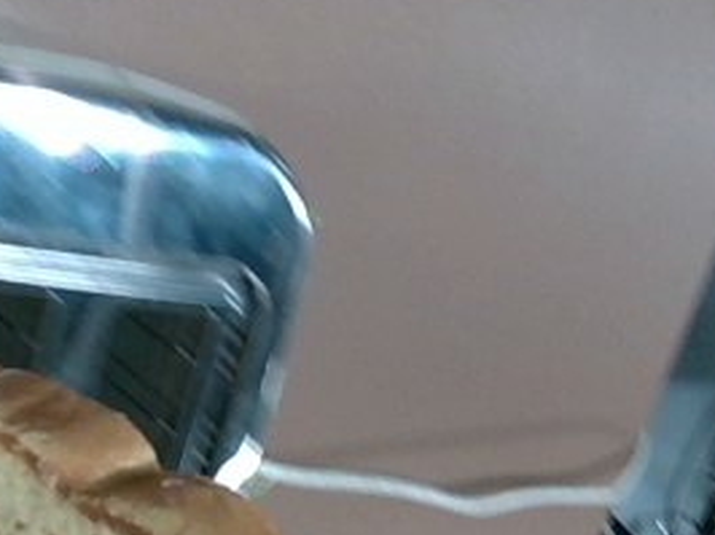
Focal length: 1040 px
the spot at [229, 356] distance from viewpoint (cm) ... 31.4
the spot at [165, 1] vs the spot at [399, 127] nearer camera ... spot at [165, 1]
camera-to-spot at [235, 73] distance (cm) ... 49.1
